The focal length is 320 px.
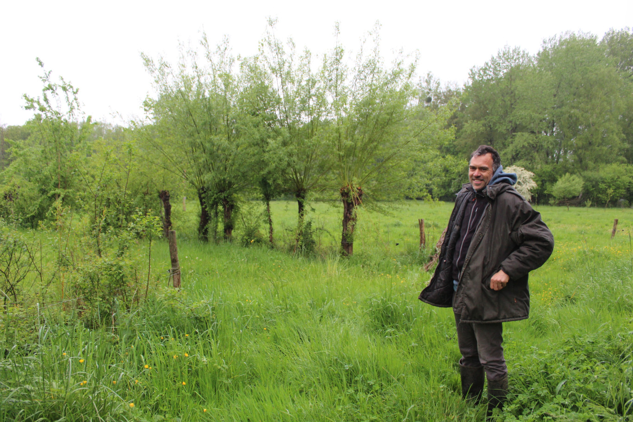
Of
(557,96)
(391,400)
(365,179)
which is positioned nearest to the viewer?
(391,400)

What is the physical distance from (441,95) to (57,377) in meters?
53.2

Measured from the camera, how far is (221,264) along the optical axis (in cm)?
823

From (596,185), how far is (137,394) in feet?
149

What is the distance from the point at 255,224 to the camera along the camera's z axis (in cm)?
1188

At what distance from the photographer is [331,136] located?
9531 mm

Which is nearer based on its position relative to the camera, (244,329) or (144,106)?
(244,329)

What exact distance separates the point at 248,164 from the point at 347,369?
850 cm

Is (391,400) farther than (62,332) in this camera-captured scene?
No

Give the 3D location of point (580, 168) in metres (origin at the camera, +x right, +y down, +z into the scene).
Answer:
(30.14, -4.84, 36.66)

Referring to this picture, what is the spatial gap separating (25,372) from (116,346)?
950 millimetres

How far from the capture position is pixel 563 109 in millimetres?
36594

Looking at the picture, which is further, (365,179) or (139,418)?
(365,179)

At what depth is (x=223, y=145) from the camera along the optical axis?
10617 millimetres

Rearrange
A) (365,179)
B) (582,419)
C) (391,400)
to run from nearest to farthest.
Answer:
(582,419) < (391,400) < (365,179)

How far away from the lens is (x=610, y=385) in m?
2.28

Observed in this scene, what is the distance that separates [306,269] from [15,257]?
15.7 ft

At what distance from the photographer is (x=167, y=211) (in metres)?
12.4

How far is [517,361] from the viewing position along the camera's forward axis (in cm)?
306

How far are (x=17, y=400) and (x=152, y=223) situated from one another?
253cm

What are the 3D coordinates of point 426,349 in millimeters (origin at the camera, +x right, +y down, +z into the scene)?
(1221, 1528, 3547)

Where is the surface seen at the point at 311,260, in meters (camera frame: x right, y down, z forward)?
(-0.14, 1.40, 9.09)

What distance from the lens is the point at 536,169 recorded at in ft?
121
